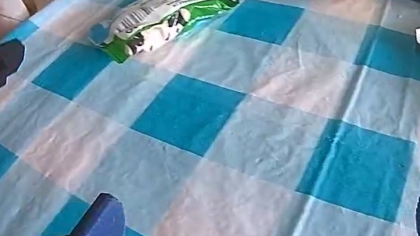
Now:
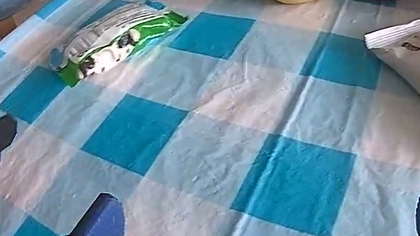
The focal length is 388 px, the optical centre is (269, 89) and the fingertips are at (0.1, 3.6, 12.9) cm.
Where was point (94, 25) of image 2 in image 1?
[141, 3]
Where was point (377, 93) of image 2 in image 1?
out of view
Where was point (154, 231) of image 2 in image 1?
[217, 212]
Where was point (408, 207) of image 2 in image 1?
out of view
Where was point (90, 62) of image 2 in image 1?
[140, 39]
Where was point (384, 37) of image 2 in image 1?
out of view
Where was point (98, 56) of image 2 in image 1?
[147, 34]
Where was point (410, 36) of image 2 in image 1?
out of view
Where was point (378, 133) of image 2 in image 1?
out of view
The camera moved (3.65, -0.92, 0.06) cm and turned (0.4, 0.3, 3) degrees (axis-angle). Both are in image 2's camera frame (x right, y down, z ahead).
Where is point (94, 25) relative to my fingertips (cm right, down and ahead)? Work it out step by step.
Same point in image 1: (141, 3)
Lens distortion: too large to triangulate
Depth ≈ 29.5 cm
Right of the camera ≈ -14.4 cm
Down from the camera ≈ -5.2 cm
Offset = (right, down, depth) - fingertips = (-14.4, -5.2, 29.5) - (0.1, 3.6, 12.9) = (-14.5, -8.8, 16.6) cm
Is that point where the fingertips would close? no
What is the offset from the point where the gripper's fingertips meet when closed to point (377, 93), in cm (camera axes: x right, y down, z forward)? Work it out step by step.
Same point in image 1: out of view, so can't triangulate
Depth ≈ 25.6 cm
Right of the camera ≈ 7.3 cm
Down from the camera ≈ 0.3 cm
Offset = (right, down, depth) - fingertips = (7.3, 0.3, 25.6) - (0.1, 3.6, 12.9) = (7.2, -3.3, 12.7) cm
Is that point where the fingertips would close? no
